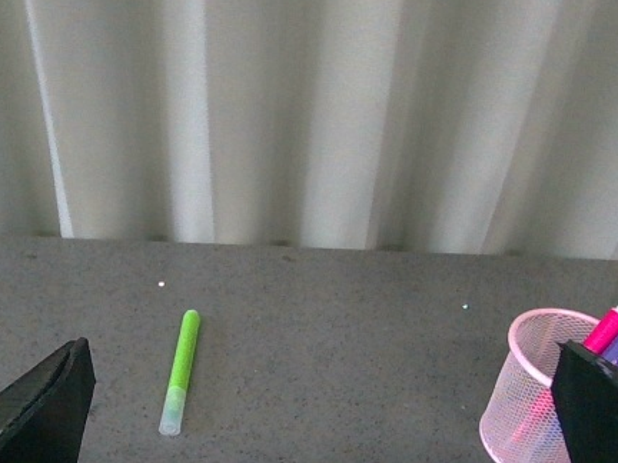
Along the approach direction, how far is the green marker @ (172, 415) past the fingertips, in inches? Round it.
Looks like 9 in.
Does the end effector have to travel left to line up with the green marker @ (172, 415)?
Yes.
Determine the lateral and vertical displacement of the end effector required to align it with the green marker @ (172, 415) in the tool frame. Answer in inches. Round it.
The gripper should go 3 in left and 10 in down.
